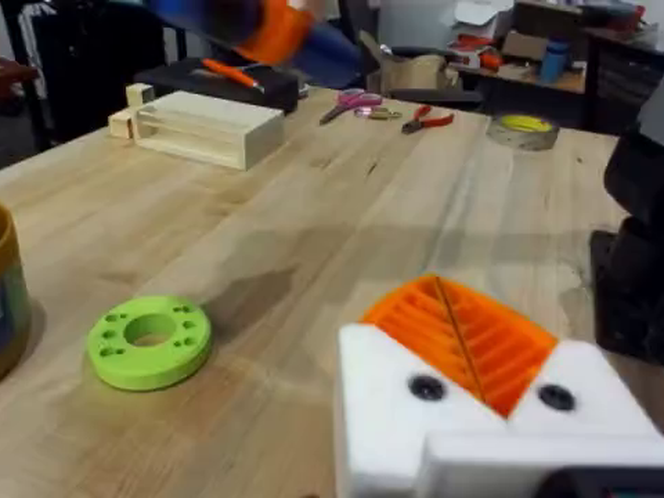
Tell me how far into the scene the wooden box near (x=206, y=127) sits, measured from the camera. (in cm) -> About 67.8 cm from the camera.
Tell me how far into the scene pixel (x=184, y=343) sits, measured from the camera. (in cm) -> About 36.3 cm from the camera.
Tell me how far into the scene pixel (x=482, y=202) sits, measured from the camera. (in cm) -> About 63.6 cm from the camera.
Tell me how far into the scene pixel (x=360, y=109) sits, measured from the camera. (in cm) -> About 90.3 cm from the camera.
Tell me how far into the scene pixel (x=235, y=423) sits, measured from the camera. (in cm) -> About 33.2 cm from the camera.
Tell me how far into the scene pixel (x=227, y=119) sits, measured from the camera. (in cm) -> About 68.3 cm from the camera.
